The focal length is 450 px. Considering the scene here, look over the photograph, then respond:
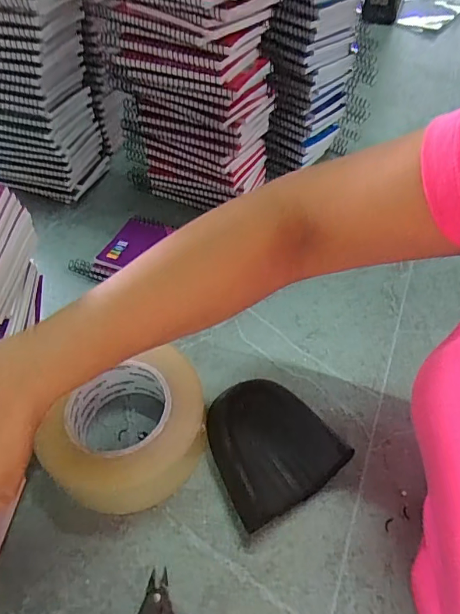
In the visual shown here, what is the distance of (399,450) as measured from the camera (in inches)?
14.71

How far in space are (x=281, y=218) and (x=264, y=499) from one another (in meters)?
0.203

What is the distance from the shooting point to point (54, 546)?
330 mm

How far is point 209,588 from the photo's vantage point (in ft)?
1.021

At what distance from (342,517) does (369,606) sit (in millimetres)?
57

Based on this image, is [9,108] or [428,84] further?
[428,84]

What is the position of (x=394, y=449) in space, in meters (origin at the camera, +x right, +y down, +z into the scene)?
(0.137, 0.119, 0.374)

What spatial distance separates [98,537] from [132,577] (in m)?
0.039

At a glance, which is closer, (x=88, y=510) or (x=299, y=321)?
(x=88, y=510)

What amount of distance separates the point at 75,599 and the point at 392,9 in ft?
4.120

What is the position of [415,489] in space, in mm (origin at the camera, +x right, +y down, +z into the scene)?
(146, 144, 353)

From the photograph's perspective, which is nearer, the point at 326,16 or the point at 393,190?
the point at 393,190

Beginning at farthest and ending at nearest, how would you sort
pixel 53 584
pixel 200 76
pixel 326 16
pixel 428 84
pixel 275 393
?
pixel 428 84, pixel 326 16, pixel 200 76, pixel 275 393, pixel 53 584

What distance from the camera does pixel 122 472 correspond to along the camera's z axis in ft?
1.037

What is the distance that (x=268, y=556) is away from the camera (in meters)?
0.324

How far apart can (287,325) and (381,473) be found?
0.528 feet

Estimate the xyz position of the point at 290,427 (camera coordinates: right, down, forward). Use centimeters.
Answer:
(5.0, 9.9, 36.5)

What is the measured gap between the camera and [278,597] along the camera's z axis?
0.308 metres

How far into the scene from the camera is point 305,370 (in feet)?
1.389

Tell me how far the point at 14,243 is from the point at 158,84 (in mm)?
267

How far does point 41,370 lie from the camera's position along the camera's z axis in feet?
0.764

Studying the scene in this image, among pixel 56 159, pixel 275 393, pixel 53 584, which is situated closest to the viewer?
pixel 53 584

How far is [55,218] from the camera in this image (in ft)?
1.863
